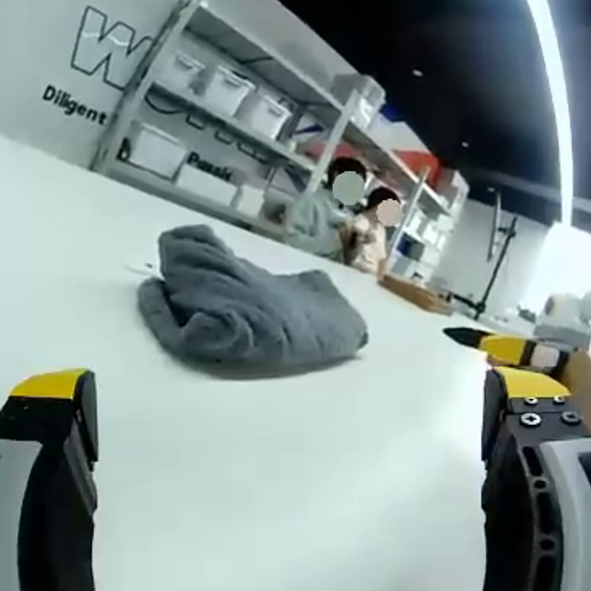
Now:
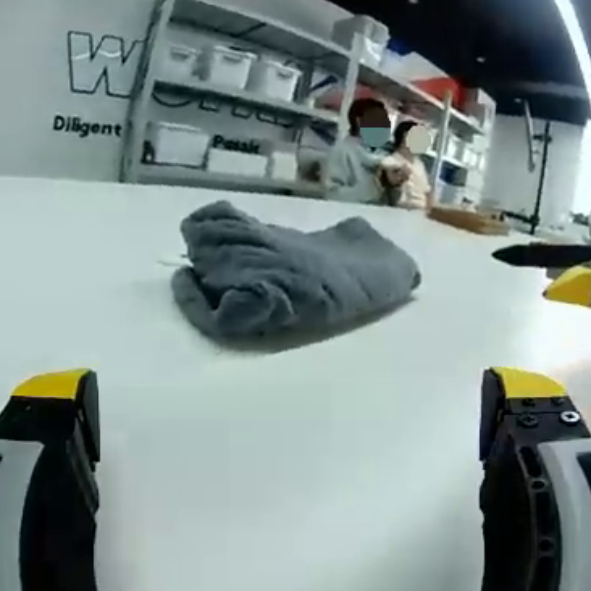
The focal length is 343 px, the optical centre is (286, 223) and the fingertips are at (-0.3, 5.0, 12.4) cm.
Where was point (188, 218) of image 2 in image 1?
[167, 233]
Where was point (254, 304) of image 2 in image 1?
[219, 331]
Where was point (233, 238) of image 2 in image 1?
[209, 263]
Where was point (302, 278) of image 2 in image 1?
[267, 316]
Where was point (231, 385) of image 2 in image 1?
[188, 403]
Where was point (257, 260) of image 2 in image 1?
[228, 290]
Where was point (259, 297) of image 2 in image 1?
[226, 326]
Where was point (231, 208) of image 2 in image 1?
[211, 234]
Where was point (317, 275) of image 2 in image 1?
[279, 316]
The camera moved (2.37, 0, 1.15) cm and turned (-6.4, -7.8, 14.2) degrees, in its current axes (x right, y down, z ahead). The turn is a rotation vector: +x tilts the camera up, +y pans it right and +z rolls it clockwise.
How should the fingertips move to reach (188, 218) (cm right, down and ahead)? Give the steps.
Same point in image 1: (167, 233)
Lens distortion: small
Corrected for the turn = (167, 233) rotated by (6.4, 7.8, -14.2) degrees = (218, 218)
Disparity in x = 218 - 188 = 30 px
Pixels from centre = 218 - 286 = -68 px
Depth = (focal length × move right - pixels from centre × move ahead) / disparity = (343 × 2.37 - (-68) × 1.15) / 30 = (812.91 - (-78.2)) / 30 = 891.11 / 30 = 29.7 cm
Right of the camera ≈ -8.8 cm
Down from the camera ≈ -0.4 cm
From the fingertips = (right, down, depth) - fingertips = (-8.8, -0.4, 29.7) - (-0.3, 5.0, 12.4) = (-8.5, -5.4, 17.3) cm
Is that point where the fingertips would close? no
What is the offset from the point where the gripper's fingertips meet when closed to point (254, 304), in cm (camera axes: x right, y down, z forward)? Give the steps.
Same point in image 1: (219, 331)
Lens distortion: small
Corrected for the turn = (219, 331) rotated by (6.4, 7.8, -14.2) degrees = (290, 296)
Disparity in x = 290 - 254 = 36 px
Pixels from centre = 290 - 286 = 4 px
Depth = (focal length × move right - pixels from centre × move ahead) / disparity = (343 × 2.37 - 4 × 1.15) / 36 = (812.91 - 4.6) / 36 = 808.31 / 36 = 22.5 cm
Right of the camera ≈ -2.2 cm
Down from the camera ≈ 5.4 cm
From the fingertips = (right, down, depth) - fingertips = (-2.2, 5.4, 22.5) - (-0.3, 5.0, 12.4) = (-1.9, 0.4, 10.1) cm
Is that point where the fingertips would close? no
